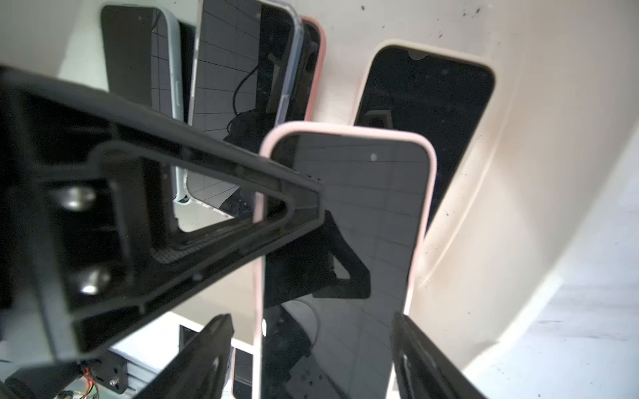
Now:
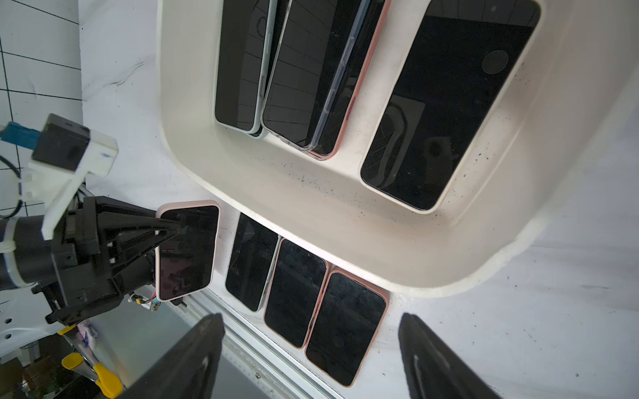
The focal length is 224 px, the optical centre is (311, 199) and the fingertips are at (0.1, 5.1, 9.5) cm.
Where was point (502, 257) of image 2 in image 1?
[489, 362]
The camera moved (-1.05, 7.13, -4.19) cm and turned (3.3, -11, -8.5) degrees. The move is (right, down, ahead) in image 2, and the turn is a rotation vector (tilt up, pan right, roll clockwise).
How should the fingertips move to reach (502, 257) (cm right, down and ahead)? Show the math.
Same point in image 1: (489, 362)
Lens distortion: small
Without the rotation = (489, 362) rotated by (-3.3, 11, 8.5) degrees = (550, 453)
Shift in y = 453 - 257 = 196 px
Pixels from centre = 453 - 199 = 254 px
Depth = (focal length * move down - pixels from centre * move ahead) / shift = (224 * 7.13 - 254 * (-4.19)) / 196 = (1597.12 - (-1064.26)) / 196 = 2661.38 / 196 = 13.6 cm
Right of the camera ~ 11.7 cm
Down from the camera ~ 3.3 cm
Offset = (right, down, depth) - fingertips = (11.7, 3.3, 13.6) - (0.1, 5.1, 9.5) = (11.6, -1.8, 4.1) cm
Between the fingers? no
